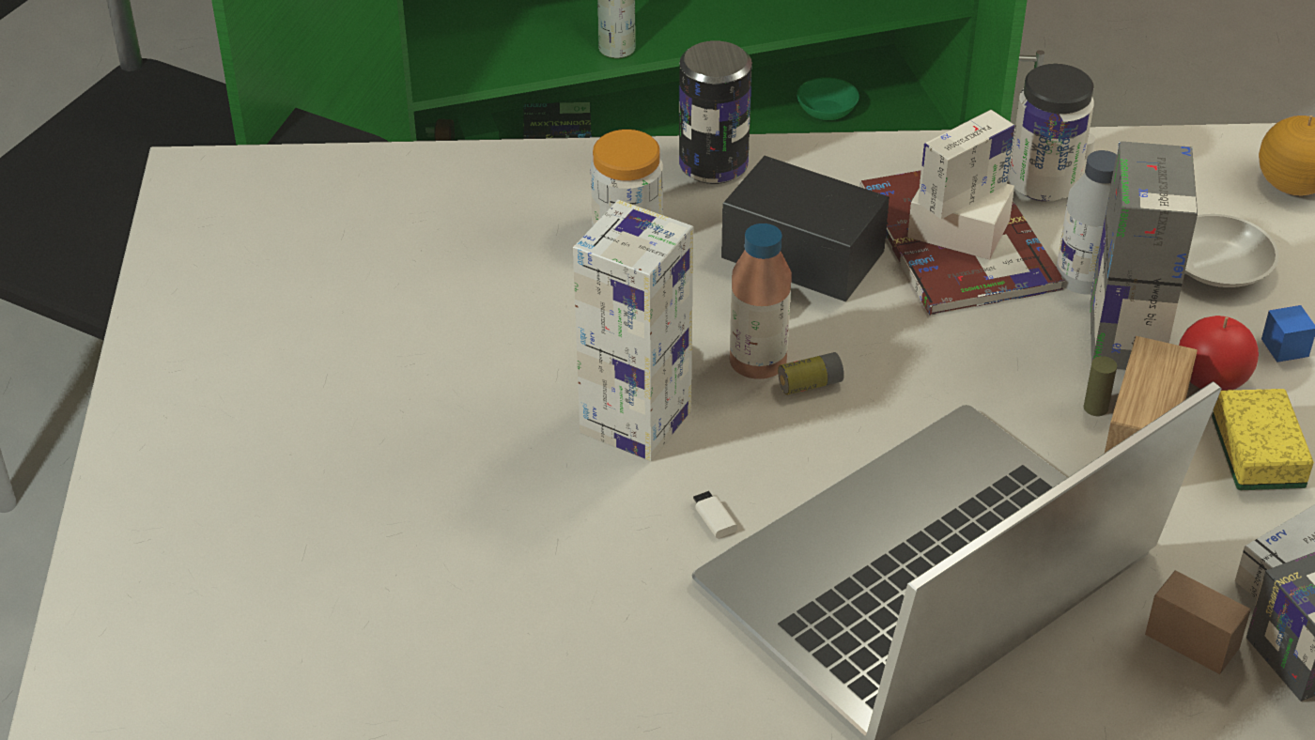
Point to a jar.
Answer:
(626, 172)

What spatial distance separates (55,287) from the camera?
2335mm

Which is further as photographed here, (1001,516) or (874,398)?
(874,398)

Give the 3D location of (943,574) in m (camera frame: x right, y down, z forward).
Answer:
(0.186, 0.133, 1.355)

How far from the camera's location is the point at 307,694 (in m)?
1.525

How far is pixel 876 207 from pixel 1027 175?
178 millimetres

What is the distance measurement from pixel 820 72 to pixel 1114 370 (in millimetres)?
1778

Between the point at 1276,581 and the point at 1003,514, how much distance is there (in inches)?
8.84

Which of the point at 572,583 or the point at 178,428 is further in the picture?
the point at 178,428

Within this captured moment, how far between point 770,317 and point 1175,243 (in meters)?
0.332

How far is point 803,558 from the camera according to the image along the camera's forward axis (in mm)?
1606

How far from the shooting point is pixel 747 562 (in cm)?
160.3

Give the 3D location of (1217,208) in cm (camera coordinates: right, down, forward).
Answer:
(52.1, -15.0, 194.1)

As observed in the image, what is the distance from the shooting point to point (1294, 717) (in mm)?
1508

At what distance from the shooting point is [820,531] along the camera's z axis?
1.626 meters

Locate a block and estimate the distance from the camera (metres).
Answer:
(1289, 333), 1.765 metres

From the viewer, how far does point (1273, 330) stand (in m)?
1.783

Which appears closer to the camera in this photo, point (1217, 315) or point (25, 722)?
point (25, 722)

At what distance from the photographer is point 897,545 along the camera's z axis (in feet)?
5.302
